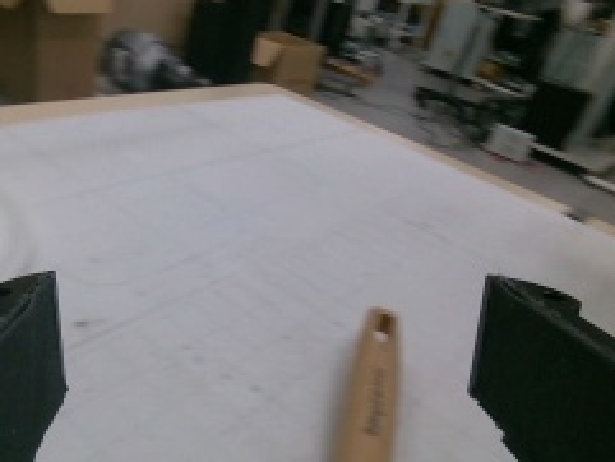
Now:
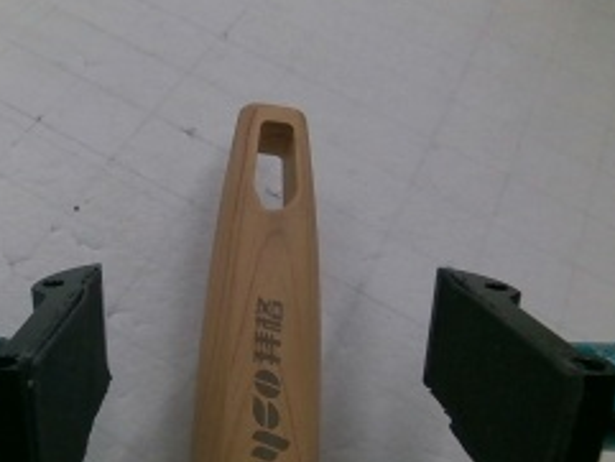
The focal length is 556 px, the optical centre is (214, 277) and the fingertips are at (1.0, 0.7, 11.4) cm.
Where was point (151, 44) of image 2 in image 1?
[321, 284]
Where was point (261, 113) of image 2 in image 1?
[379, 310]
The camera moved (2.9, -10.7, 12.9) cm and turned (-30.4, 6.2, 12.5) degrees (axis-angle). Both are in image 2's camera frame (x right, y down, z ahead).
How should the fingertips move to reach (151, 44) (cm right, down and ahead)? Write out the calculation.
In image 1: (321, 284)
Lens distortion: small
Corrected for the turn = (321, 284) rotated by (30.4, -6.2, -12.5) degrees = (234, -57)
Parallax in y = -57 - 44 = -101 px
Pixels from centre = -57 - 277 = -334 px
Depth = (focal length * move down - pixels from centre * move ahead) / parallax = (556 * (-10.7) - (-334) * 12.9) / (-101) = (-5949.2 - (-4308.6)) / (-101) = -1640.6 / (-101) = 16.2 cm
Right of the camera = (x - centre x) * depth / focal length = (151 - 214) * 16.2 / 556 = -1.8 cm
Down from the camera = (y - centre y) * depth / focal length = (44 - 277) * 16.2 / 556 = -6.8 cm
Offset = (right, down, depth) - fingertips = (-1.8, -6.8, 16.2) - (1.0, 0.7, 11.4) = (-2.8, -7.5, 4.8) cm
Between the fingers? no
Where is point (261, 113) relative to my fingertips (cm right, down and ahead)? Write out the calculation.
In image 1: (379, 310)
Lens distortion: small
Corrected for the turn = (379, 310) rotated by (30.4, -6.2, -12.5) degrees = (301, -37)
Parallax in y = -37 - 113 = -150 px
Pixels from centre = -37 - 277 = -314 px
Depth = (focal length * move down - pixels from centre * move ahead) / parallax = (556 * (-10.7) - (-314) * 12.9) / (-150) = (-5949.2 - (-4050.6)) / (-150) = -1898.6 / (-150) = 12.7 cm
Right of the camera = (x - centre x) * depth / focal length = (261 - 214) * 12.7 / 556 = 1.1 cm
Down from the camera = (y - centre y) * depth / focal length = (113 - 277) * 12.7 / 556 = -3.7 cm
Offset = (right, down, depth) - fingertips = (1.1, -3.7, 12.7) - (1.0, 0.7, 11.4) = (0.1, -4.4, 1.3) cm
Between the fingers? no
